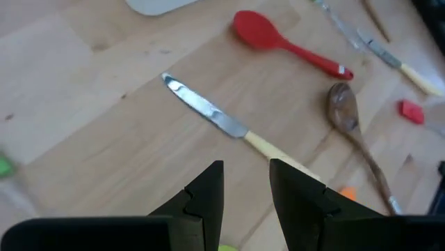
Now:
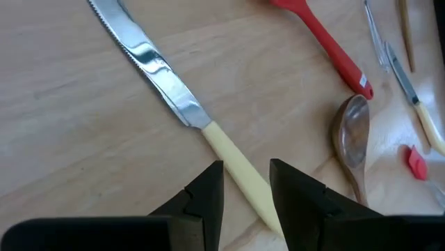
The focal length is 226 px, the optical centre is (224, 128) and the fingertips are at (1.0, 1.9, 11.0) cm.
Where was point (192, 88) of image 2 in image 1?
[232, 115]
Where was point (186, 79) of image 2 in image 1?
[228, 111]
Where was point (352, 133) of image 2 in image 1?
[343, 107]
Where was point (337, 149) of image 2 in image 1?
[334, 123]
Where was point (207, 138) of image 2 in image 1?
[248, 140]
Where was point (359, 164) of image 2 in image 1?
[355, 127]
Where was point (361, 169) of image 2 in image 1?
[358, 130]
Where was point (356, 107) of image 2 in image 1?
[338, 93]
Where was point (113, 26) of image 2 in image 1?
[185, 98]
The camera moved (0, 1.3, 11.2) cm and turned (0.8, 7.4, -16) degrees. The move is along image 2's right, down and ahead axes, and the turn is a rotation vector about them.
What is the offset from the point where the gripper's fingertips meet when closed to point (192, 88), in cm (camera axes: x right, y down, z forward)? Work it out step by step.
Match in image 1: (232, 115)
Lens distortion: small
With the camera's turn undone = (232, 115) rotated by (-0.8, -7.4, 16) degrees = (206, 117)
Shift in y = 117 − 88 = 29 px
Pixels from centre = 117 − 128 = -11 px
Depth = (focal length × move down − pixels from centre × move ahead) / shift = (226 × 1.3 − (-11) × 11.2) / 29 = (293.8 − (-123.2)) / 29 = 417 / 29 = 14.4 cm
Right of the camera = (x − centre x) × depth / focal length = (192 − 224) × 14.4 / 226 = -2.0 cm
Down from the camera = (y − centre y) × depth / focal length = (88 − 128) × 14.4 / 226 = -2.5 cm
From the fingertips = (right, down, depth) − fingertips = (-2.0, -2.5, 14.4) − (1.0, 1.9, 11.0) = (-3.0, -4.4, 3.4) cm
Would the fingertips close on that exact spot? no
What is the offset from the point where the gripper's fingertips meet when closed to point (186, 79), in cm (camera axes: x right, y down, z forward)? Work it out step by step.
Match in image 1: (228, 111)
Lens distortion: small, but the parallax is too slight for a reliable depth
Depth by eye ≈ 13.9 cm
Right of the camera = (x − centre x) × depth / focal length = (186 − 224) × 13.9 / 226 = -2.3 cm
Down from the camera = (y − centre y) × depth / focal length = (79 − 128) × 13.9 / 226 = -3.0 cm
From the fingertips = (right, down, depth) − fingertips = (-2.3, -3.0, 13.9) − (1.0, 1.9, 11.0) = (-3.3, -4.9, 2.9) cm
Would the fingertips close on that exact spot? no
